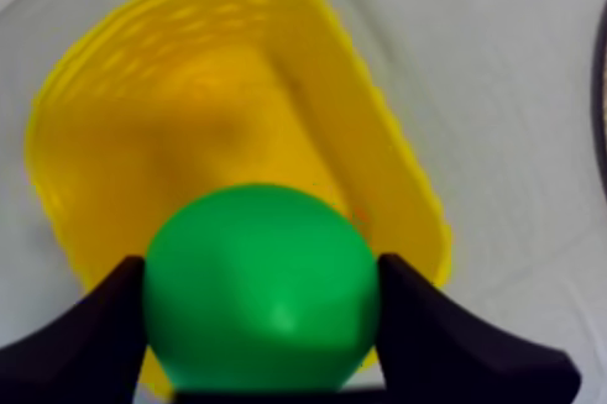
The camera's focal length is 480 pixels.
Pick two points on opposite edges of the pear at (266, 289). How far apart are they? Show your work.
True size ≈ 6.1 cm
Edge pixels: (144, 289), (378, 289)
Size in the image = 378 - 144 = 234 px
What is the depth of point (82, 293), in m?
0.38
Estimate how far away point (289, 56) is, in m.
0.30
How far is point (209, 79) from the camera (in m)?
0.32
